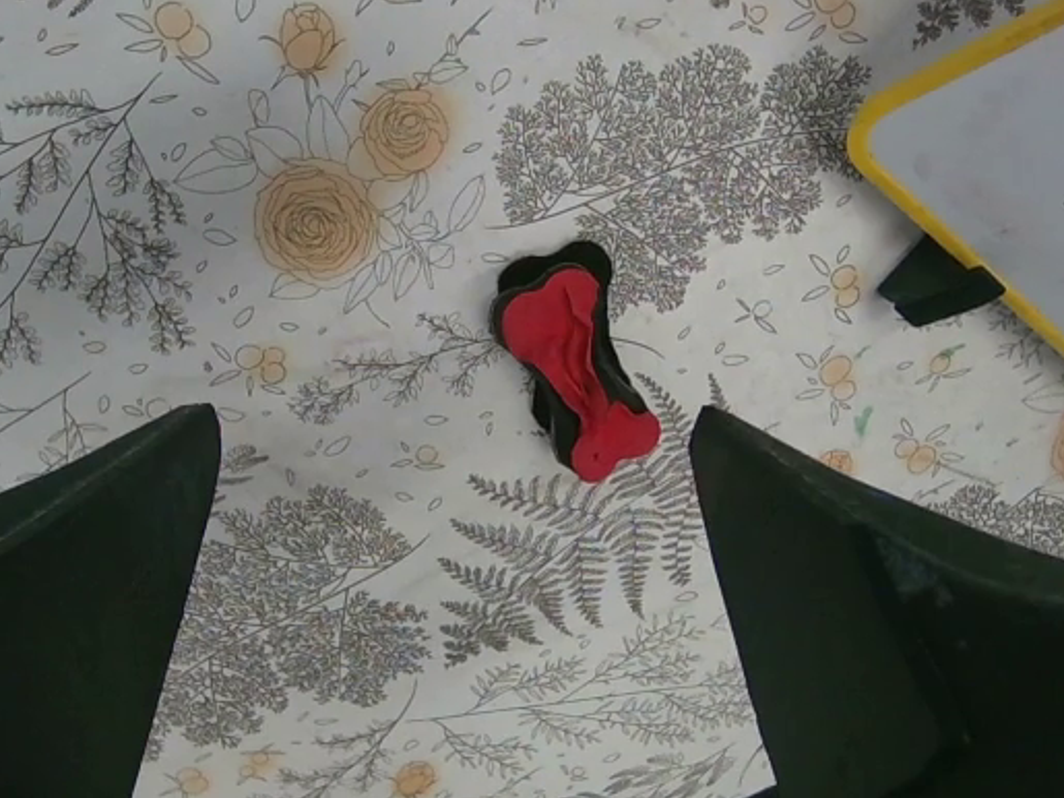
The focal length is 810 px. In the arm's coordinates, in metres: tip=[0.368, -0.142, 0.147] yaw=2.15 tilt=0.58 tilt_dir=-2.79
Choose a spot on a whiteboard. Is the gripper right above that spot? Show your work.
Whiteboard: pixel (1005, 147)
Spot straight below the gripper: (404, 264)
Gap right in the picture ≈ 0.168 m
Gap up in the picture ≈ 0.042 m
Picture right, in the arm's axes = (cos(yaw), sin(yaw)) = (cos(2.15), sin(2.15)) = (-0.547, 0.837)
Picture up, in the arm's axes = (-sin(yaw), cos(yaw)) = (-0.837, -0.547)
Move = gap right × picture right + gap up × picture up = 0.168 × (-0.547, 0.837) + 0.042 × (-0.837, -0.547) = (-0.127, 0.118) m
New position = tip + move = (0.368, -0.142) + (-0.127, 0.118) = (0.241, -0.024) m
Length of the move = √((-0.127)² + 0.118²) = 0.173 m
Lined up (within 0.02 m)? 0.173 ≥ 0.02, so no
